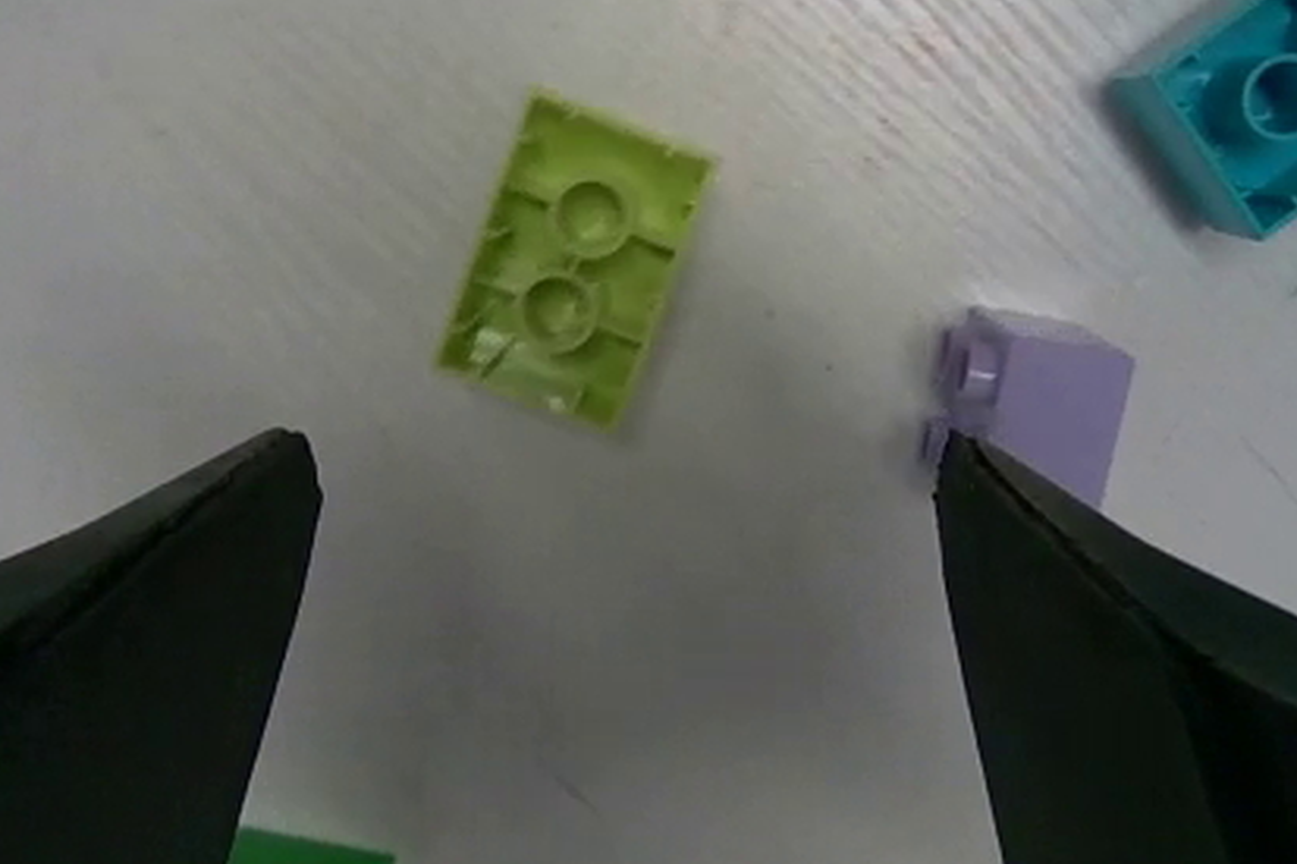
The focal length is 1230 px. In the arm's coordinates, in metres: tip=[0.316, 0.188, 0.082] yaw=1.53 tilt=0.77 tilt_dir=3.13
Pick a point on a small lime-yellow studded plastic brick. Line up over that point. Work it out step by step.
Small lime-yellow studded plastic brick: pixel (573, 268)
Spot straight below the gripper: (652, 374)
Offset right in the image ~ -0.012 m
Offset up in the image ~ 0.020 m
Image right, in the arm's axes = (cos(yaw), sin(yaw)) = (cos(1.53), sin(1.53)) = (0.041, 0.999)
Image up, in the arm's axes = (-sin(yaw), cos(yaw)) = (-0.999, 0.041)
Move = offset right * image right + offset up * image up = -0.012 * (0.041, 0.999) + 0.020 * (-0.999, 0.041) = (-0.020, -0.011) m
New position = tip + move = (0.316, 0.188) + (-0.020, -0.011) = (0.296, 0.177) m
Distance to move = sqrt((-0.020)**2 + (-0.011)**2) = 0.023 m
Already lined up (within 0.02 m)? 0.023 >= 0.02, so no
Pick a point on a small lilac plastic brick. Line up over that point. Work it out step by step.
Small lilac plastic brick: pixel (1034, 388)
Spot straight below the gripper: (652, 374)
Offset right in the image ~ 0.059 m
Offset up in the image ~ 0.003 m
Image right, in the arm's axes = (cos(yaw), sin(yaw)) = (cos(1.53), sin(1.53)) = (0.041, 0.999)
Image up, in the arm's axes = (-sin(yaw), cos(yaw)) = (-0.999, 0.041)
Move = offset right * image right + offset up * image up = 0.059 * (0.041, 0.999) + 0.003 * (-0.999, 0.041) = (-0.001, 0.059) m
New position = tip + move = (0.316, 0.188) + (-0.001, 0.059) = (0.315, 0.247) m
Distance to move = sqrt((-0.001)**2 + 0.059**2) = 0.059 m
Already lined up (within 0.02 m)? 0.059 >= 0.02, so no
